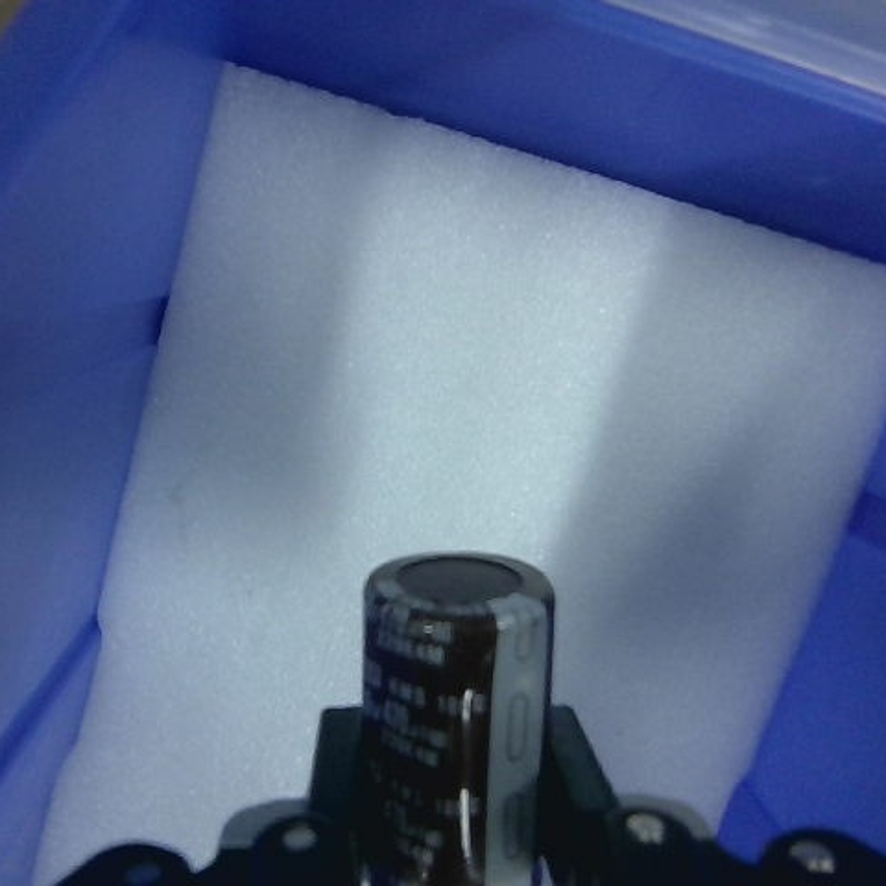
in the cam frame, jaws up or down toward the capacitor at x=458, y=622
up
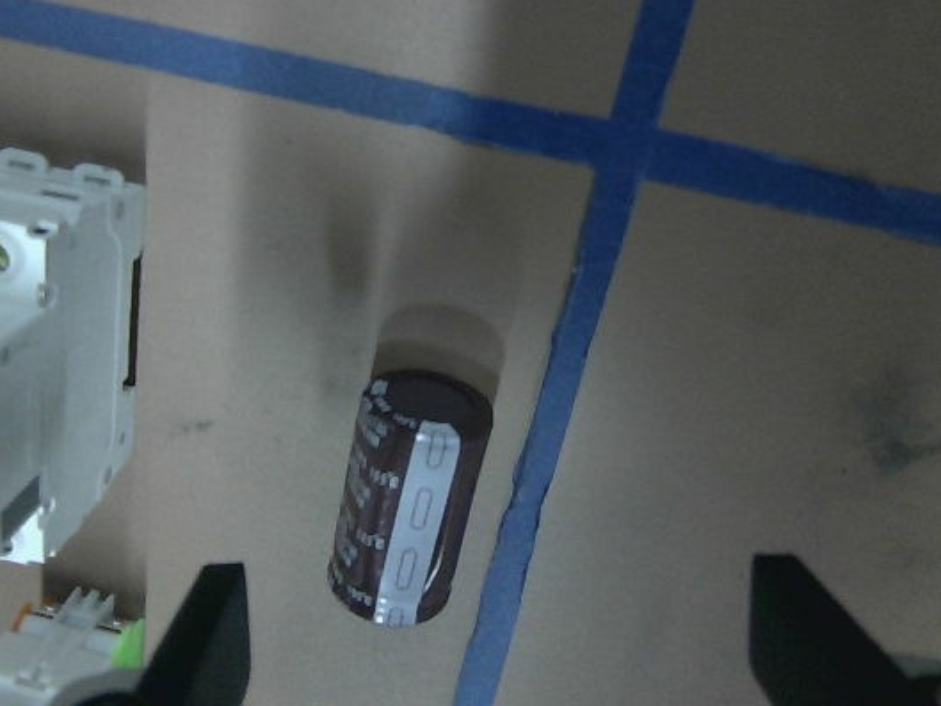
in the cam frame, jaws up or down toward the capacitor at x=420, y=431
up
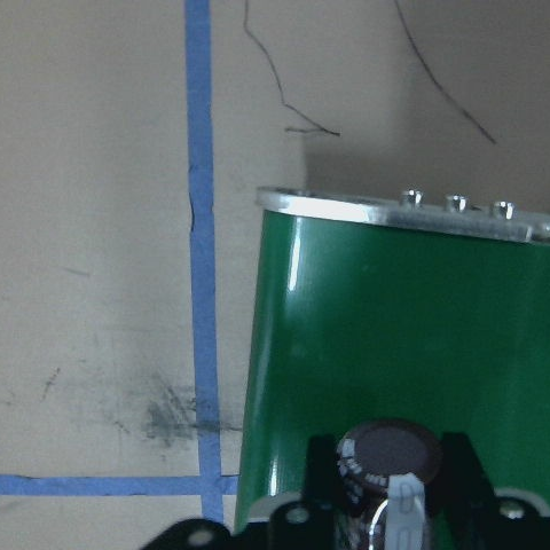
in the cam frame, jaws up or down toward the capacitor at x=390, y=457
up
